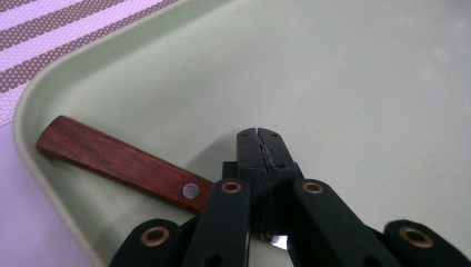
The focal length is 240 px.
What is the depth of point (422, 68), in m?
0.161
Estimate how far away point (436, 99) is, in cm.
15.3
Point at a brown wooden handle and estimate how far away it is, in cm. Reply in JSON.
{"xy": [71, 141], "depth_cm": 9.7}
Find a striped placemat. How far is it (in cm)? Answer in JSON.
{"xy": [48, 27], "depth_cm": 12.8}
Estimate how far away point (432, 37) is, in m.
0.176
